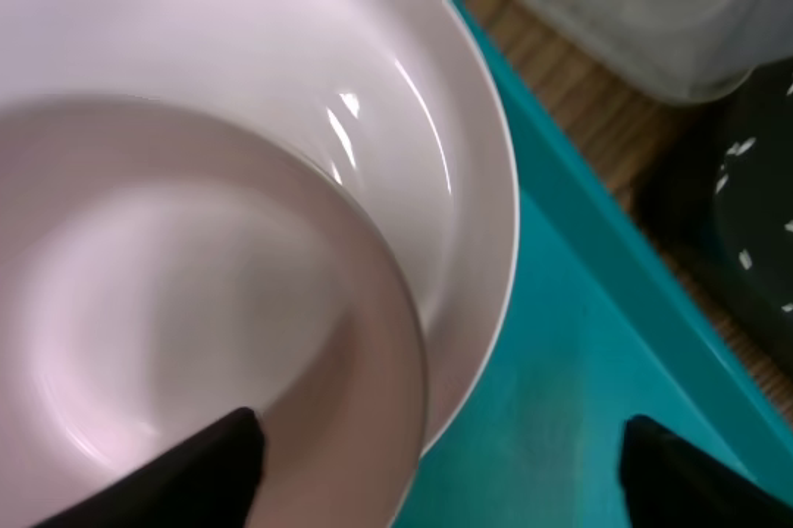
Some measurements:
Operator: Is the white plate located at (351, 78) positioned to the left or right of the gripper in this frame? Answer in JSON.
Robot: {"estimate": "left"}
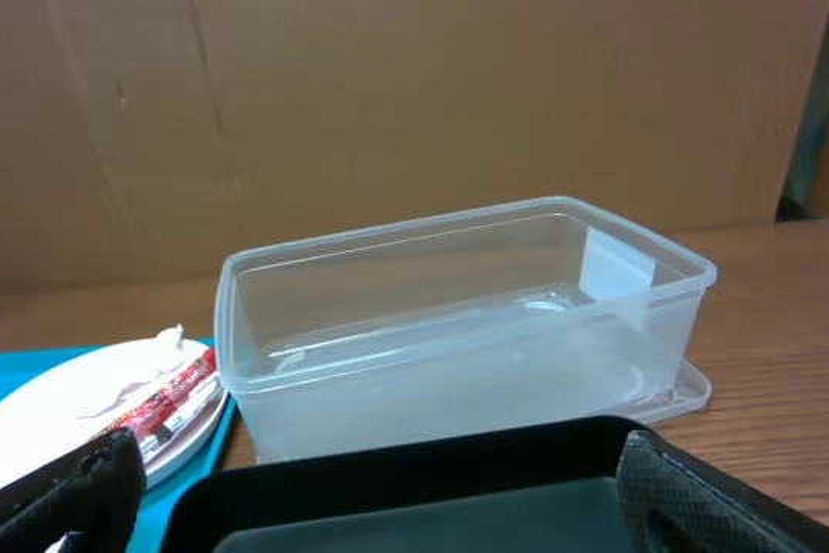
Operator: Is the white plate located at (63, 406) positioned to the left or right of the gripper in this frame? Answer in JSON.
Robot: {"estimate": "left"}
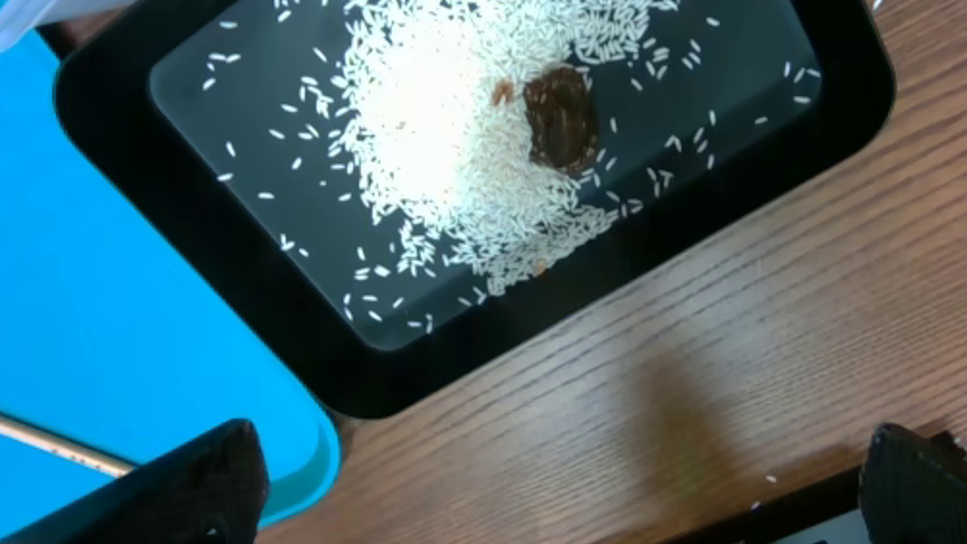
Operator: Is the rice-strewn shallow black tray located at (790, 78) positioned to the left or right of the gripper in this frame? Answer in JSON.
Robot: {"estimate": "right"}
